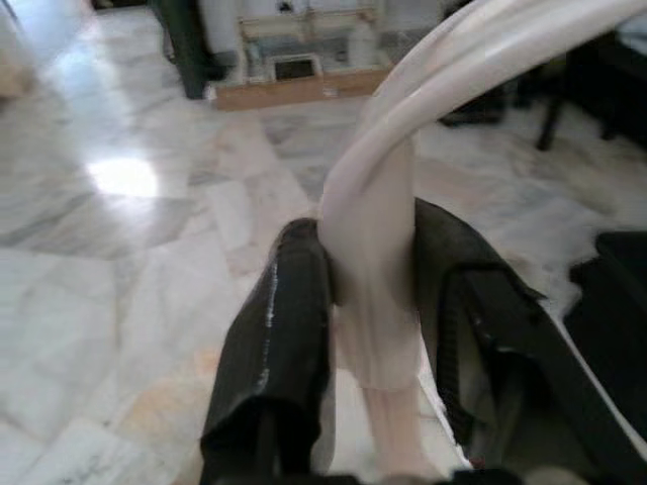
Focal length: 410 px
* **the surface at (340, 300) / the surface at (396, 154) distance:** 1.4 inches
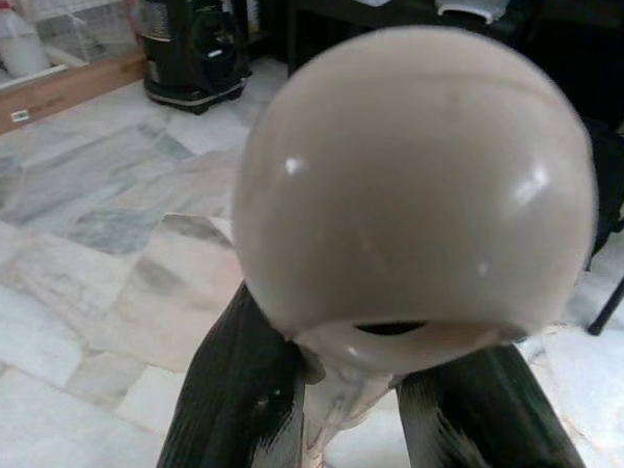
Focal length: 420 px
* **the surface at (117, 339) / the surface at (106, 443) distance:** 7.7 inches
